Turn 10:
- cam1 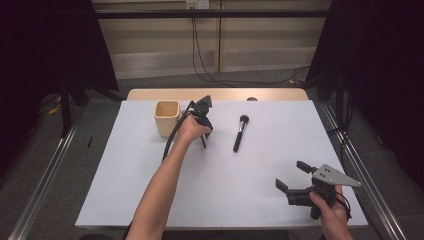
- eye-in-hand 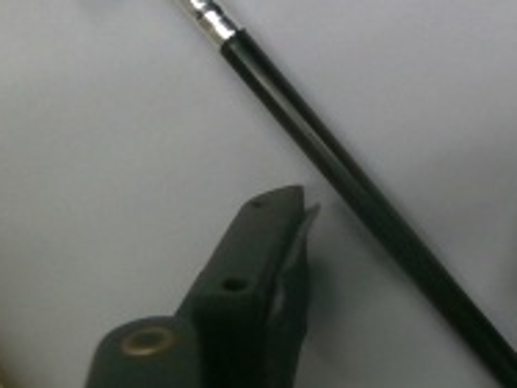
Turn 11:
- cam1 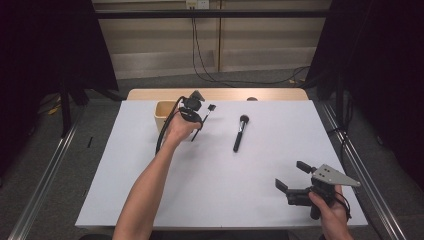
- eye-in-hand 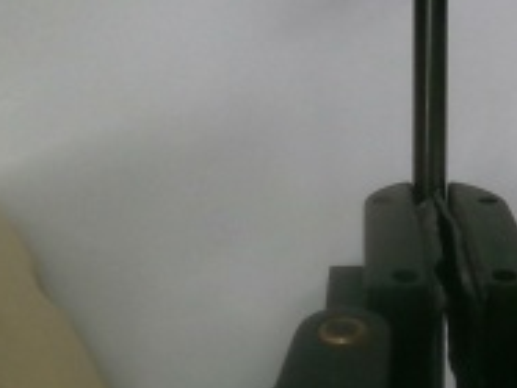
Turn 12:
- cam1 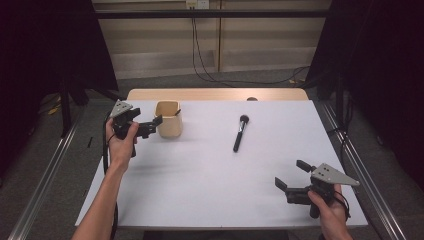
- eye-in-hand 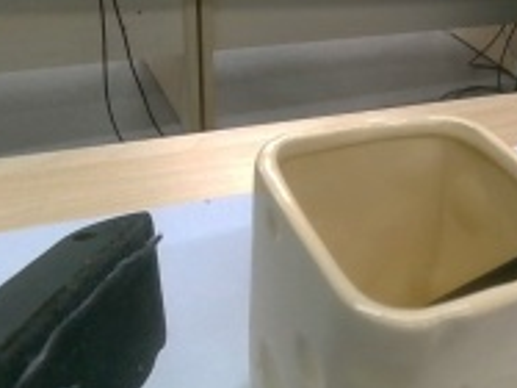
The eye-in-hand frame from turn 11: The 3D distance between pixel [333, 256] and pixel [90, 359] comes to 5.9 centimetres.
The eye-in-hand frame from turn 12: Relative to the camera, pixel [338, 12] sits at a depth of 153.7 centimetres.
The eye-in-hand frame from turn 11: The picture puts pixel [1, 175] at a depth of 15.2 centimetres.
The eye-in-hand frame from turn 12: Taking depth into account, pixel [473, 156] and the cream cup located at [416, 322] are 8.7 centimetres apart.
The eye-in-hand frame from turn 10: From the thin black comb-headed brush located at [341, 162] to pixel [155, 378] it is 5.5 centimetres.
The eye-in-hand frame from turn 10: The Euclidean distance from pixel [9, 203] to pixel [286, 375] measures 6.4 centimetres.
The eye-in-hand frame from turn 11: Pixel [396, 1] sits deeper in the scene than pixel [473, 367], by 7.6 centimetres.
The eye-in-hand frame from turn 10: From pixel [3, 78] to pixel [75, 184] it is 2.2 centimetres.
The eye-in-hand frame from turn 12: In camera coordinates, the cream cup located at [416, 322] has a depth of 12.3 centimetres.
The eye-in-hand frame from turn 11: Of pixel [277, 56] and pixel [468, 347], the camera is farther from pixel [277, 56].
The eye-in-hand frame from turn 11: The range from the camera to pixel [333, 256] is 14.4 centimetres.
